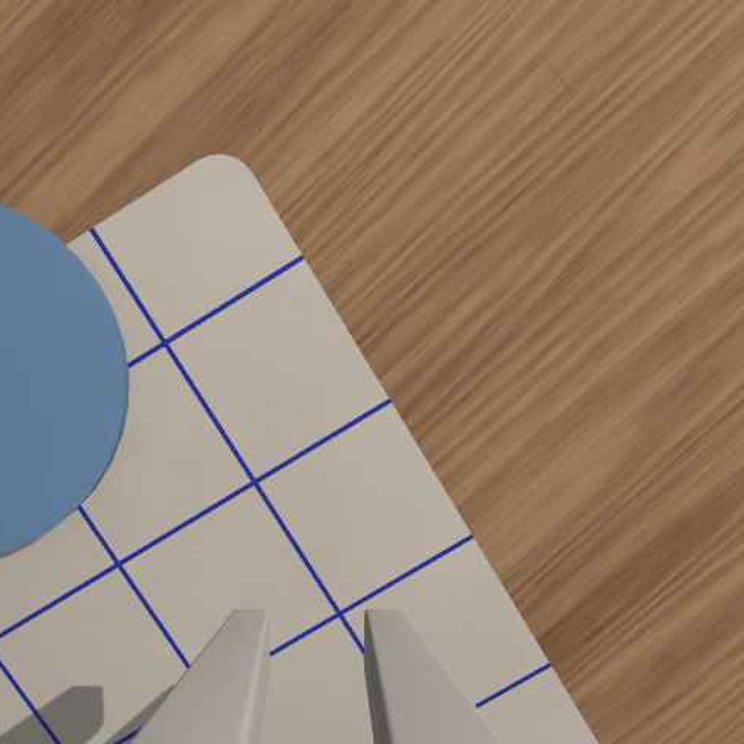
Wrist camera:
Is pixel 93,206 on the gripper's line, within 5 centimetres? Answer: no
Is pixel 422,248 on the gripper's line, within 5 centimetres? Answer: no
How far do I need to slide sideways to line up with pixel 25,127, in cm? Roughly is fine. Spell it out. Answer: left by eight centimetres
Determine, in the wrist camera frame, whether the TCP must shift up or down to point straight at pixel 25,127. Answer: up
